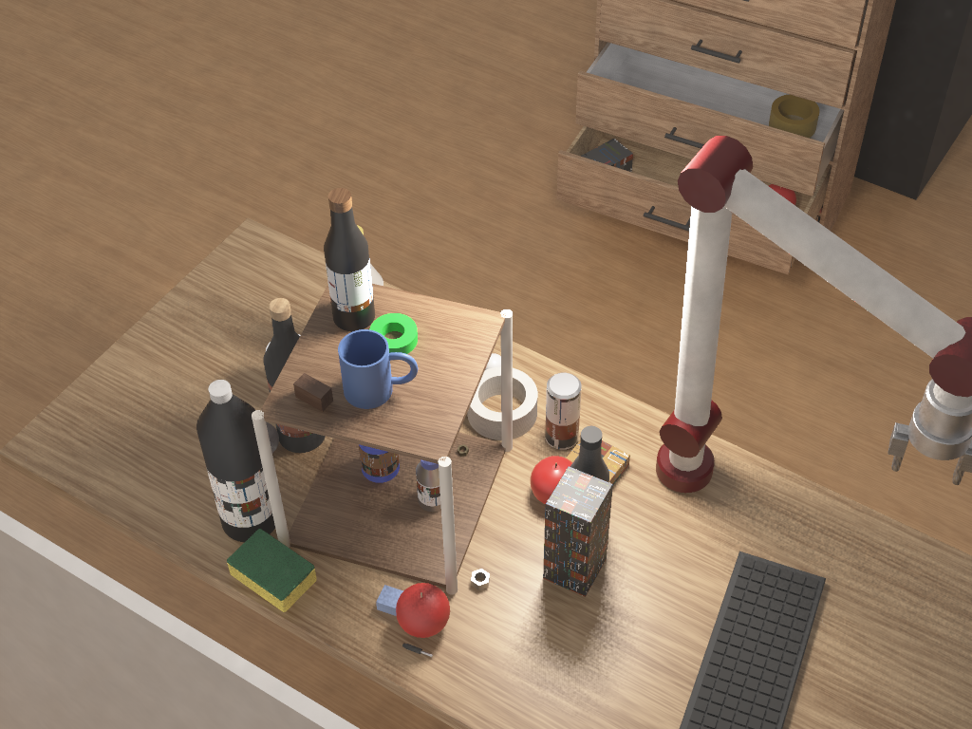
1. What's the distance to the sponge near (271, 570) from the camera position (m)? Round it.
2.1 metres.
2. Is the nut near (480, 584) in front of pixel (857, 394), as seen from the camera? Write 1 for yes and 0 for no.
1
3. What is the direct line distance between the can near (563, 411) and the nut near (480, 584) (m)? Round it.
0.3 metres.
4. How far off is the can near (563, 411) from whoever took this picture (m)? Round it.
2.2 metres.
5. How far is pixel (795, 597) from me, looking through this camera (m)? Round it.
2.1 metres.
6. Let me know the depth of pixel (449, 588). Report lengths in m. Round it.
2.1 metres.
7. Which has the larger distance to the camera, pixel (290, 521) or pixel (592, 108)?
Pixel (592, 108).
